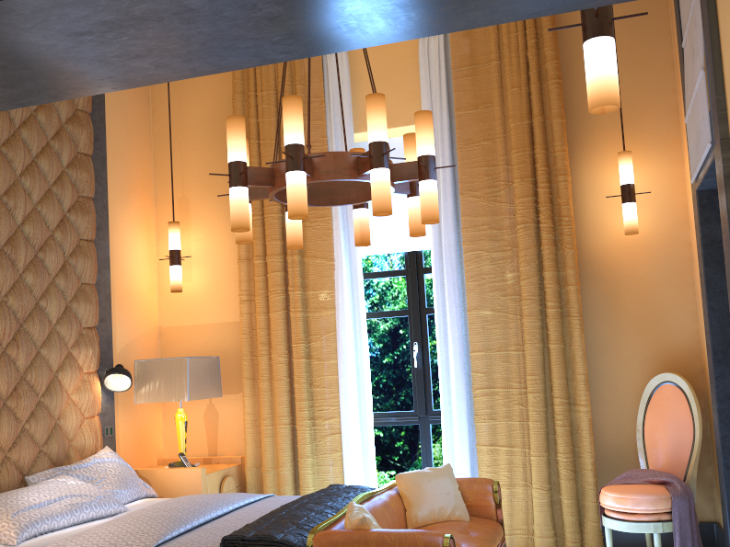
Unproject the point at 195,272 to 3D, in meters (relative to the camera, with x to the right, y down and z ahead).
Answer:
(-1.31, -0.01, 6.30)

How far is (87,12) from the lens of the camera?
5.93ft

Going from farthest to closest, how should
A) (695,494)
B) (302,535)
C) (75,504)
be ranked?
(695,494) → (75,504) → (302,535)

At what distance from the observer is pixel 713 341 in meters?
4.44

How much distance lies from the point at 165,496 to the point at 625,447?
3056mm

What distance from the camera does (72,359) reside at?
5.15 m

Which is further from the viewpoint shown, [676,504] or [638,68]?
[638,68]

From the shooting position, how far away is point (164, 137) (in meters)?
6.48

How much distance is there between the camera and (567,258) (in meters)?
5.31

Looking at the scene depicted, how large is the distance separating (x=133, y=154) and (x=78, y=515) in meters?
2.93

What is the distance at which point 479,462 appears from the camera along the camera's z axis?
17.8 ft

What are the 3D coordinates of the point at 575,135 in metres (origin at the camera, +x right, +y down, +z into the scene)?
(1.43, -0.93, 5.56)

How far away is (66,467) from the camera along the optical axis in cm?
486

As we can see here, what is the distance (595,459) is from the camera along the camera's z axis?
17.5 feet

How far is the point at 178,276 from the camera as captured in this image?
6080 mm

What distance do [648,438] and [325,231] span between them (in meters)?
2.57

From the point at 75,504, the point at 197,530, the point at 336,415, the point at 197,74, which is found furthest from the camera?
the point at 336,415

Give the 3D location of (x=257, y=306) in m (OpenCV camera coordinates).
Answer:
(-0.78, 0.24, 5.88)

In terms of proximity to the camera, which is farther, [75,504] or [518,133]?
[518,133]

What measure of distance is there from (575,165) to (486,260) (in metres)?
0.89

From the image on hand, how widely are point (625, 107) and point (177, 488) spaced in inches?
155

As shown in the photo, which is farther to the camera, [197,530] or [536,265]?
[536,265]

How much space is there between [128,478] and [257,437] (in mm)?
1074
